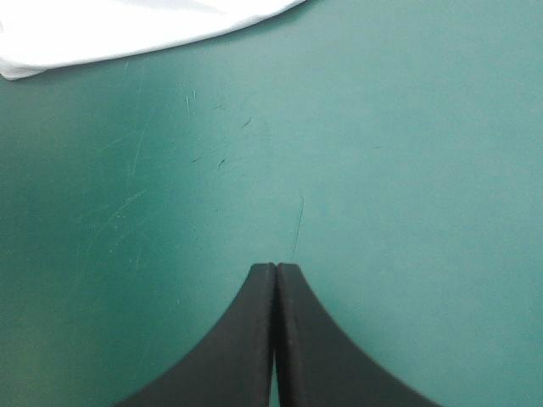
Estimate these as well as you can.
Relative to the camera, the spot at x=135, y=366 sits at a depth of 25 cm.
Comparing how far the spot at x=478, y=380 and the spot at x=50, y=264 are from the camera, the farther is the spot at x=50, y=264.
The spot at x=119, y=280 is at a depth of 26 cm.
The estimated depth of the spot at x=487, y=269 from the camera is 24 cm.
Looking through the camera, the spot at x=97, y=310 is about 26 cm away.
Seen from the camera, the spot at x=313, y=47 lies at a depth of 29 cm.
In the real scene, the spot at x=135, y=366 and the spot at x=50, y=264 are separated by 9 cm, point to point.
